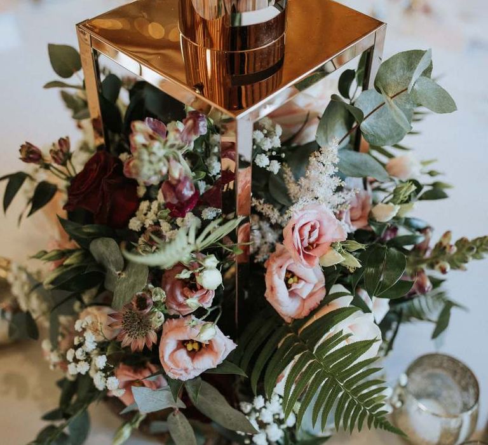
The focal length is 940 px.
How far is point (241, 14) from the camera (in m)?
0.71
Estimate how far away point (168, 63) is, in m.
0.73
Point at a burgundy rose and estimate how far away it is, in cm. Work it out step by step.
Position in the image: (104, 191)
Edge pixels: (84, 165), (128, 222)
Size in the image = √((128 - 84)² + (222 - 165)²) = 72 px
Physical size ≈ 6.1 cm
Depth = focal length · physical size / size in the image = 940 · 6.1 / 72 = 79.6 cm
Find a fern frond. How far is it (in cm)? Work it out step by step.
Position in the image: (319, 370)
Edge pixels: (246, 334), (401, 431)
Size in the image = √((401 - 246)² + (431 - 334)²) = 183 px
Physical size ≈ 14.3 cm
Depth = focal length · physical size / size in the image = 940 · 14.3 / 183 = 73.5 cm
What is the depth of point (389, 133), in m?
0.75
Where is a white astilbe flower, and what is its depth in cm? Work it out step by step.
Position in the image: (318, 182)
Edge pixels: (288, 210), (338, 162)
Size in the image = √((338 - 288)² + (210 - 162)²) = 69 px
Physical size ≈ 5.5 cm
Depth = focal length · physical size / size in the image = 940 · 5.5 / 69 = 74.9 cm
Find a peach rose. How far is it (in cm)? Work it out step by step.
Position in the image: (351, 323)
Edge pixels: (329, 303), (379, 348)
Size in the image = √((379 - 329)² + (348 - 303)²) = 67 px
Physical size ≈ 5.3 cm
Depth = focal length · physical size / size in the image = 940 · 5.3 / 67 = 74.4 cm
